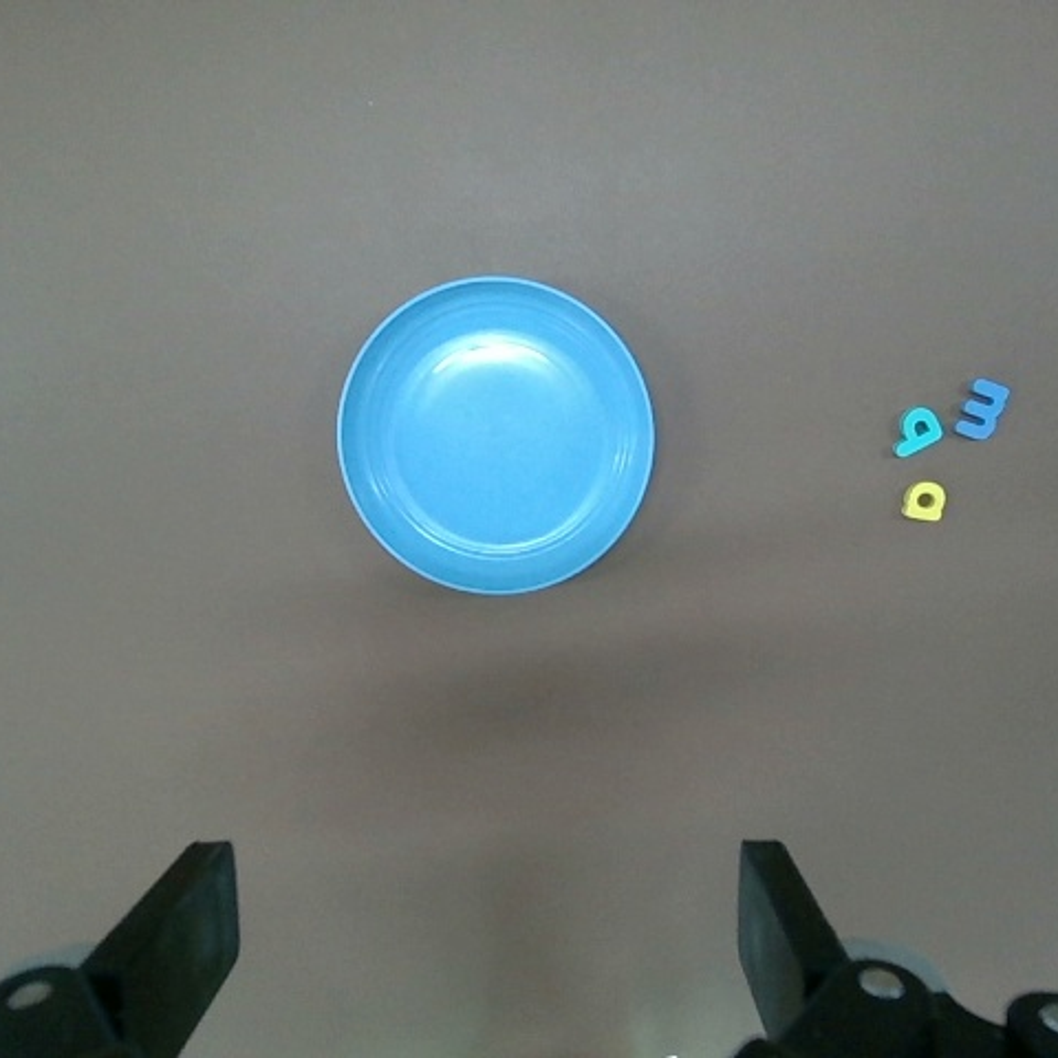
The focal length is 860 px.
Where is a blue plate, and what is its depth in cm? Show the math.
Location: (497, 428)
Endpoints: (495, 278), (495, 594)
Size in pixels = 594 − 278 = 316 px
Physical size ≈ 19.5 cm
Depth = focal length × physical size / size in pixels = 860 × 19.5 / 316 = 53.1 cm
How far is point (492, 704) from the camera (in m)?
0.59
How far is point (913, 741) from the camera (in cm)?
59.4
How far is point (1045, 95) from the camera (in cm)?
51.2
